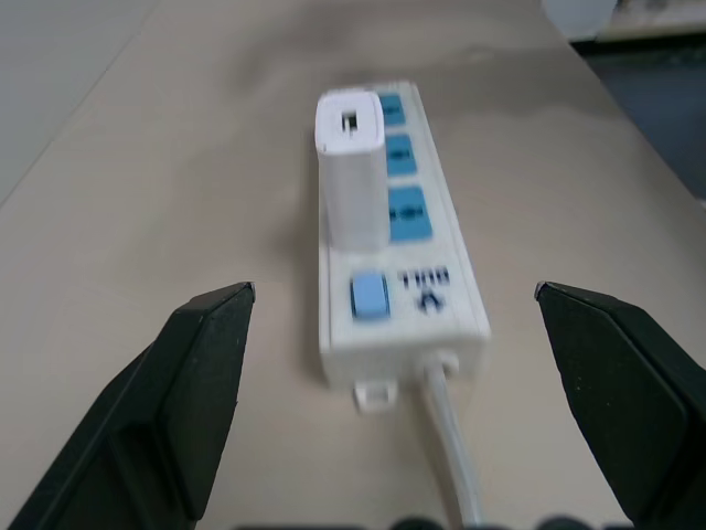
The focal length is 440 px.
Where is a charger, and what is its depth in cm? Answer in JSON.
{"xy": [353, 166], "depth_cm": 13.4}
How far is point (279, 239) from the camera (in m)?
0.22
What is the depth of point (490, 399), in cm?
16.4
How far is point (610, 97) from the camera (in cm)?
29.0
